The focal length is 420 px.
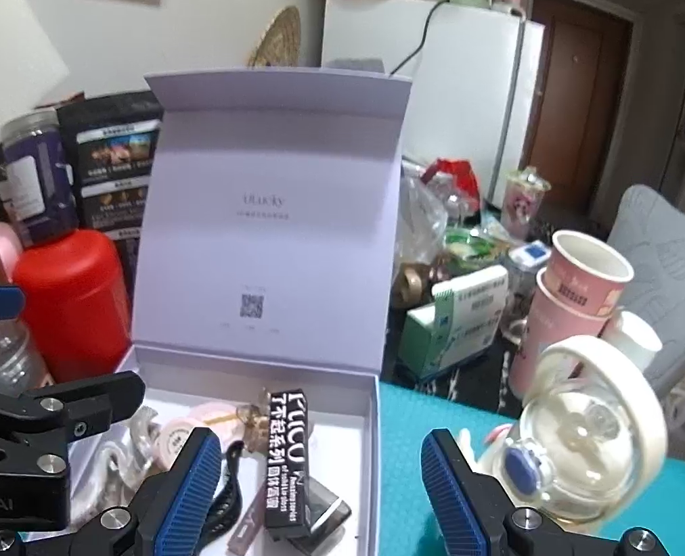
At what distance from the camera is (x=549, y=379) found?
0.669ft

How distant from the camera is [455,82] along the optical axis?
0.845 meters

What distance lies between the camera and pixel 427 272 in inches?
19.29

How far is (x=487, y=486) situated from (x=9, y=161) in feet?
1.307

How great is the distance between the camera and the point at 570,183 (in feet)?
11.163

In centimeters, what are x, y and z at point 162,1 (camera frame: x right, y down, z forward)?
(-26.9, -44.4, 50.2)

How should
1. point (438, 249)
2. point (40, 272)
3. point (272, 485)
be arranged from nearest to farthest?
1. point (272, 485)
2. point (40, 272)
3. point (438, 249)

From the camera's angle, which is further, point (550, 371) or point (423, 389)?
point (423, 389)

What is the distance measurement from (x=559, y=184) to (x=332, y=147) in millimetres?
3789

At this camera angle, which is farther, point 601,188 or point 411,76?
point 601,188

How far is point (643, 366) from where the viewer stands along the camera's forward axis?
0.312 meters

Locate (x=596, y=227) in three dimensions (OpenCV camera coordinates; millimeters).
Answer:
(2168, -485, 3075)

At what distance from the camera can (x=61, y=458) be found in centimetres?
7.6

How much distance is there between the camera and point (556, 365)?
199mm

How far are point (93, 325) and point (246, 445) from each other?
0.162 meters

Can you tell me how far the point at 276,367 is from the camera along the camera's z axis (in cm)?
33.5

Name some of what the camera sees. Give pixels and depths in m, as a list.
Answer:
- small dark square case (323, 517): 0.241 m

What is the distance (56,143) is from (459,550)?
1.302 feet
